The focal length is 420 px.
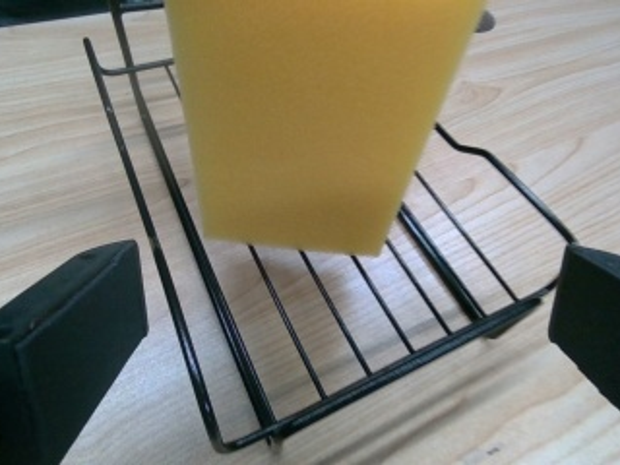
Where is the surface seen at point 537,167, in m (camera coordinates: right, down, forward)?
(0.141, -0.040, 0.261)

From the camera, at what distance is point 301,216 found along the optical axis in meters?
0.145

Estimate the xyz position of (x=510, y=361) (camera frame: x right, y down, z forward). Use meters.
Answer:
(0.089, 0.058, 0.188)

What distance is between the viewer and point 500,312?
0.150m

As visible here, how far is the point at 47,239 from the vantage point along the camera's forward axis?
0.193m

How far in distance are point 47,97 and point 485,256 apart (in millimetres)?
266

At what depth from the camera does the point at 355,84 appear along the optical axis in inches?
4.13

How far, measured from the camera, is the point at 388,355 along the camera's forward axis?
0.183 metres

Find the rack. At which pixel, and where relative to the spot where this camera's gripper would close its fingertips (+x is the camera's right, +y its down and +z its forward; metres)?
[349,320], offset (0.009, 0.033, 0.078)

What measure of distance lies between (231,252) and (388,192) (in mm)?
94

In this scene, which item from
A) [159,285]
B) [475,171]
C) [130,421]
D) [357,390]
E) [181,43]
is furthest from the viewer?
[475,171]

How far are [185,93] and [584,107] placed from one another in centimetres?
30.6

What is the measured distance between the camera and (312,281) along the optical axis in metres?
0.199

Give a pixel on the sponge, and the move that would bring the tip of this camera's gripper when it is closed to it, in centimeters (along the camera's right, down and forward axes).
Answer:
(314, 117), offset (-0.7, -3.7, 0.0)

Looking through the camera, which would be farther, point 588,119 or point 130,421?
point 588,119

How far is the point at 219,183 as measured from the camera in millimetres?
133

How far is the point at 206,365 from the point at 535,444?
137 mm

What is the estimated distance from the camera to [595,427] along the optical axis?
17.7cm

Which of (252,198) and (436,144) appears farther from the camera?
(436,144)
